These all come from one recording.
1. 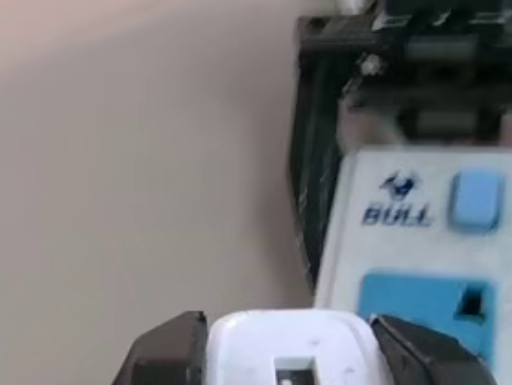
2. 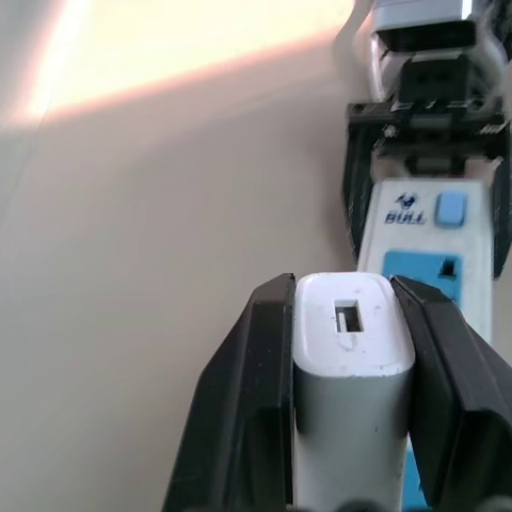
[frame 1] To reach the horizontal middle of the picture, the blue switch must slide left.
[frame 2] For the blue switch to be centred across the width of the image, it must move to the left.
